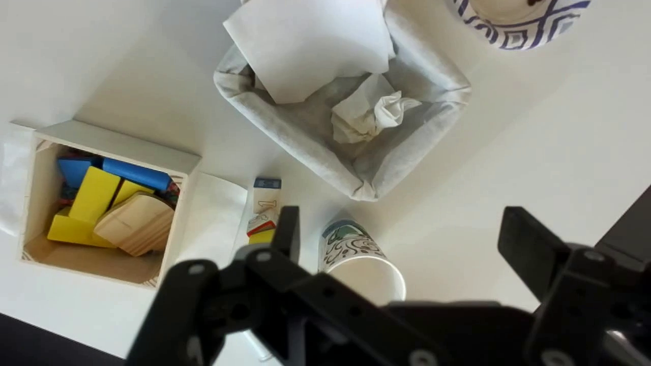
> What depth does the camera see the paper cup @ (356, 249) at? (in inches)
13.7 inches
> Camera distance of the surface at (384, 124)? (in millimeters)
348 millimeters
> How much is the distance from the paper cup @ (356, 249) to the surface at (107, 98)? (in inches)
11.3 inches
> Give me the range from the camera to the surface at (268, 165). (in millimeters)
414 millimeters
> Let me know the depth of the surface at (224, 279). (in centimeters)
11.2 centimeters
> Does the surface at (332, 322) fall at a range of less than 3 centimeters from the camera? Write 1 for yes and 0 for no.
0
